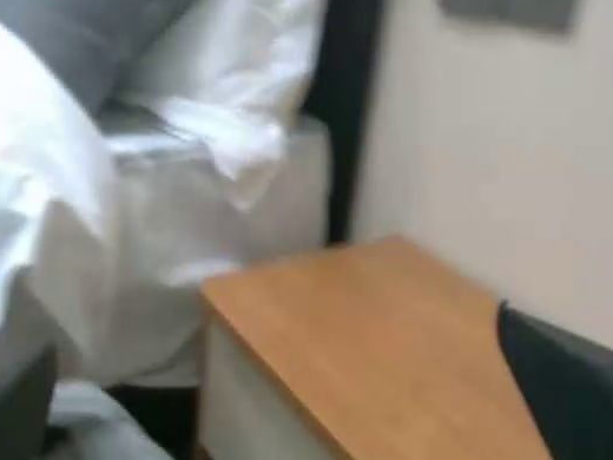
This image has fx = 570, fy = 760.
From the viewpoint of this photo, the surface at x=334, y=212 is 0.887m away.
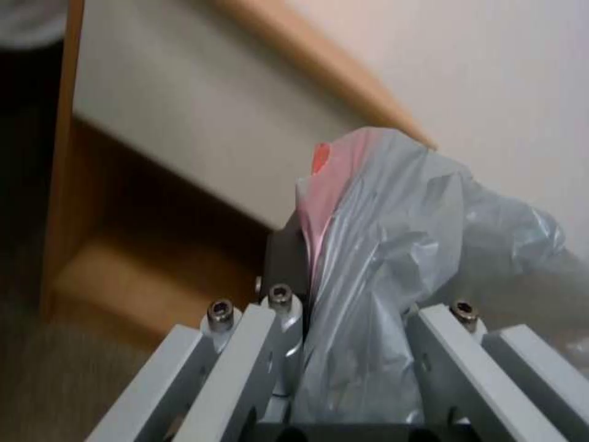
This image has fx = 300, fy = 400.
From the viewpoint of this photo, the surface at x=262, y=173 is 0.330m away.
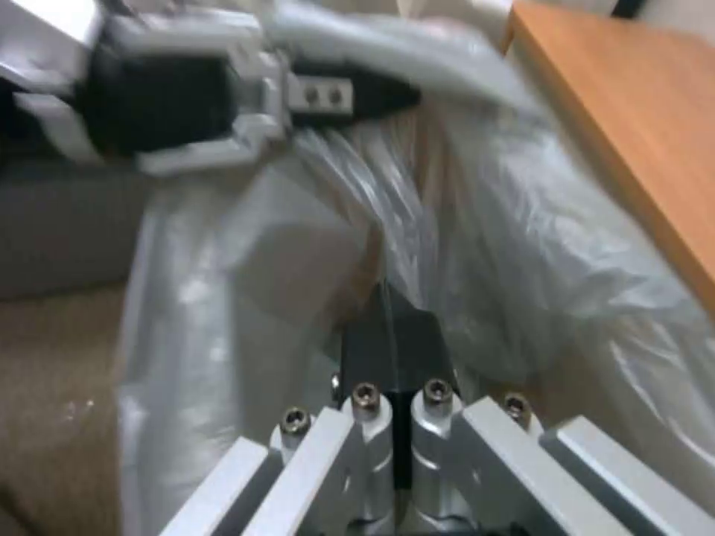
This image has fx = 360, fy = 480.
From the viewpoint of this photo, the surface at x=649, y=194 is 0.258m away.
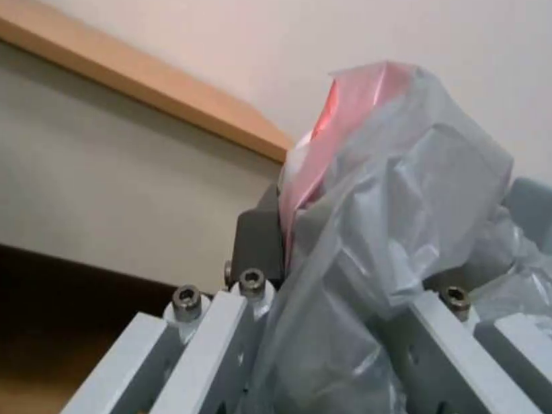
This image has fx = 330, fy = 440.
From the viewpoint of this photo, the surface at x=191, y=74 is 0.609m away.
